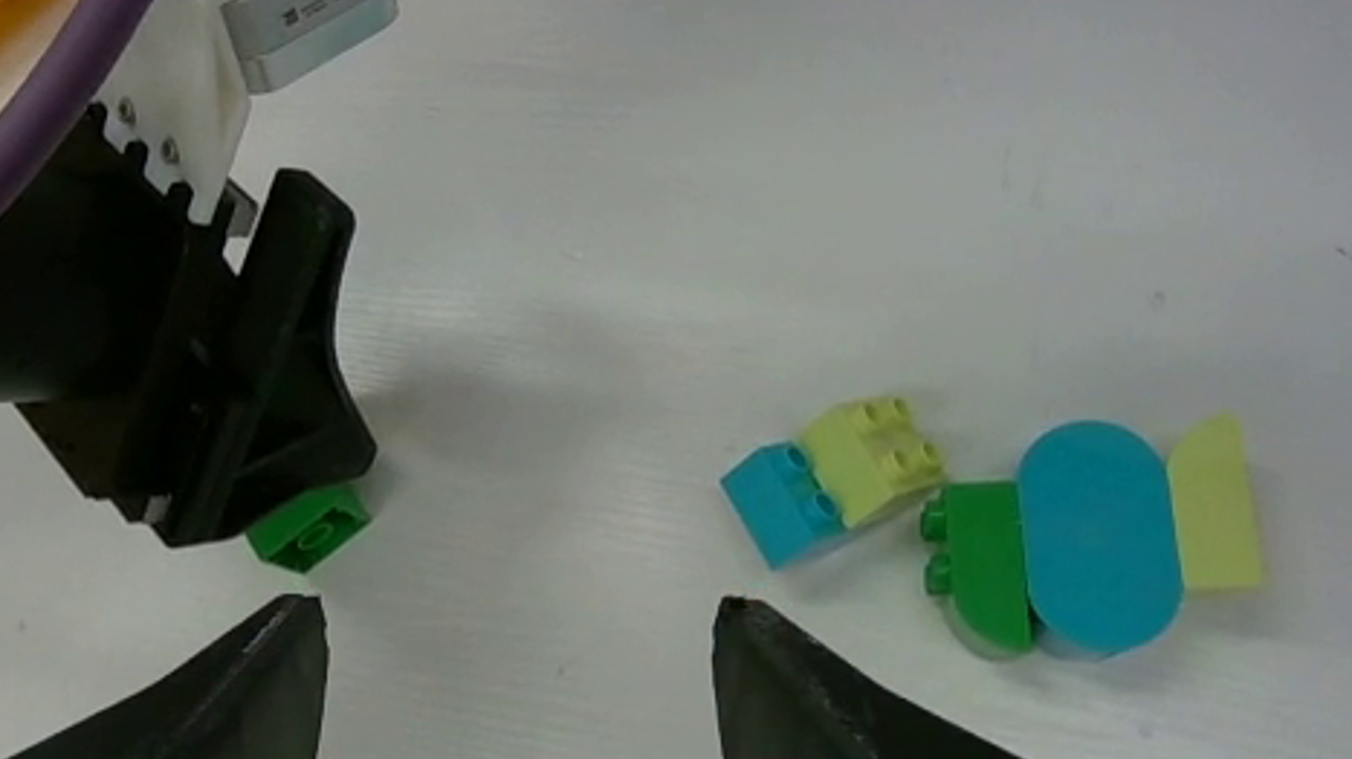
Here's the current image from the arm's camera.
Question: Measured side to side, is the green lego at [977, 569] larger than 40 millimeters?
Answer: no

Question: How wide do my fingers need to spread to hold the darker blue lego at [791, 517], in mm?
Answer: 25

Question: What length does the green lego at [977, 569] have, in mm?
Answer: 44

